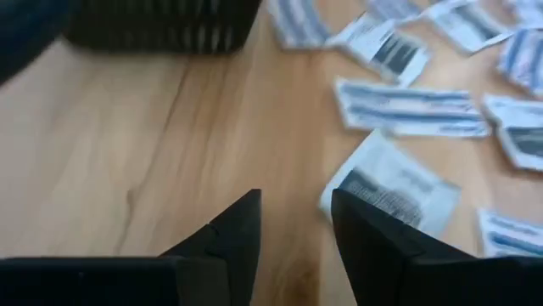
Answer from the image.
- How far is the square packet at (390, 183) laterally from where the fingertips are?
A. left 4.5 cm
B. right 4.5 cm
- B.
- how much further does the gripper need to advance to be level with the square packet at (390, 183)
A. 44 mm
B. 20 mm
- B.
